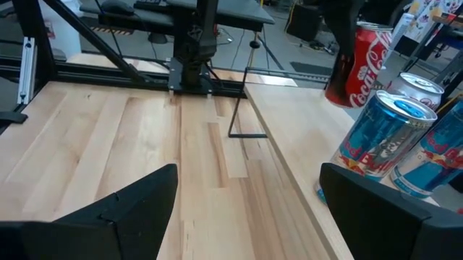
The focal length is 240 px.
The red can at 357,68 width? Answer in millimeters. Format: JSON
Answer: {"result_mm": 63}
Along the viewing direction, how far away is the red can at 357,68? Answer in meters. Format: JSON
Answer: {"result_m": 0.341}
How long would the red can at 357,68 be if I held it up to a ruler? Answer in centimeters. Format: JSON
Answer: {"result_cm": 12.3}
